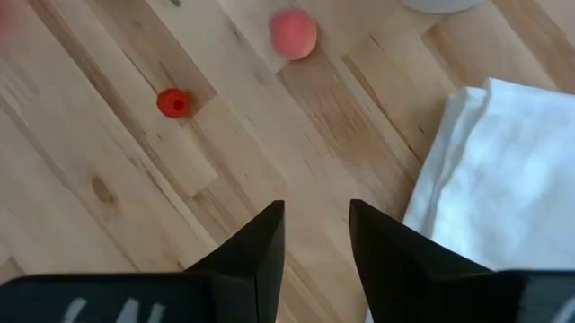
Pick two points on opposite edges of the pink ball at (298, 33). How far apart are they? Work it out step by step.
Physical span ≈ 2.9 cm
Opposite edges: (272, 36), (316, 31)
Span in the image = √((316 - 272)² + (36 - 31)²) = 44 px
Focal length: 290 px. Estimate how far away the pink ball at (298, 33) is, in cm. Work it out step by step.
Depth = focal length × physical span / span in the image = 290 × 2.9 / 44 = 19.1 cm
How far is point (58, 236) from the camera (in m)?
0.30
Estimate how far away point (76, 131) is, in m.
0.27
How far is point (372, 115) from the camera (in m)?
0.21
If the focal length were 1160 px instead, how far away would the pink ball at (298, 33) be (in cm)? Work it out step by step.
Depth = focal length × physical span / span in the image = 1160 × 2.9 / 44 = 76.5 cm
